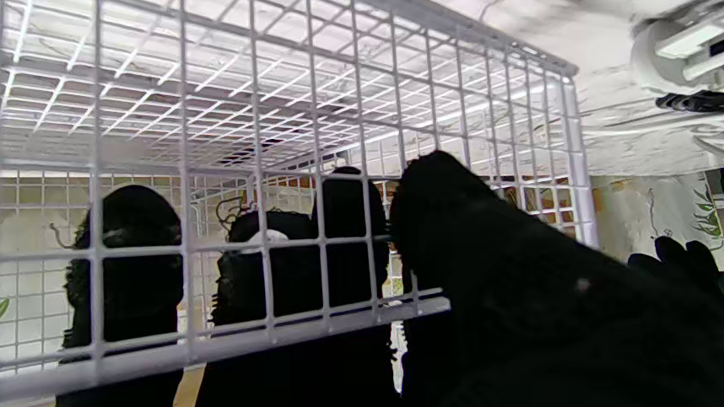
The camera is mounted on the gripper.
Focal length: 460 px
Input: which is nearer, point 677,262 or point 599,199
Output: Point 677,262.
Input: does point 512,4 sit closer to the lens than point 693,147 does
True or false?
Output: True.
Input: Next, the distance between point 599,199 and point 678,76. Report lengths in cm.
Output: Roughly 117.1 cm.
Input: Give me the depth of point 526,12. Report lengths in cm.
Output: Roughly 18.4 cm.
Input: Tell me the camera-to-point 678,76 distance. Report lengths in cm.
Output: Roughly 20.6 cm.
